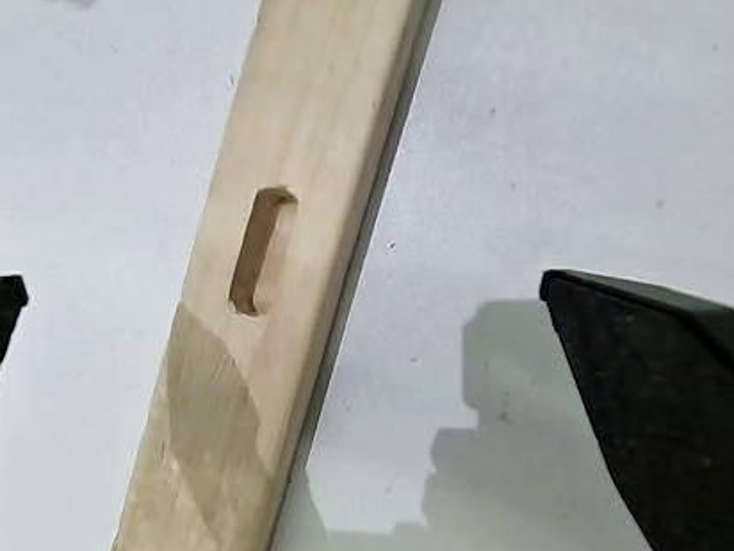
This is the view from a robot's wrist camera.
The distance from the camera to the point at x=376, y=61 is 117 millimeters.
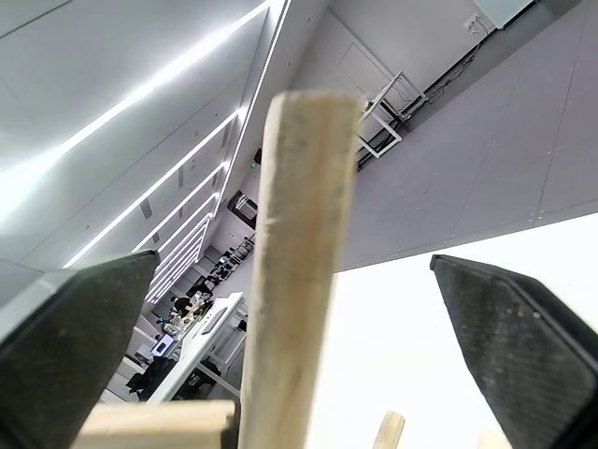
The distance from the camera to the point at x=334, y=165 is 62 millimeters.
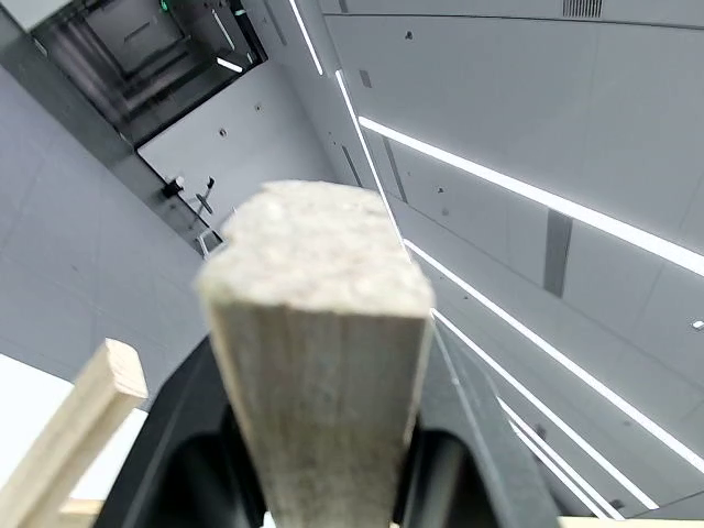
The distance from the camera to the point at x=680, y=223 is 1585 millimeters.
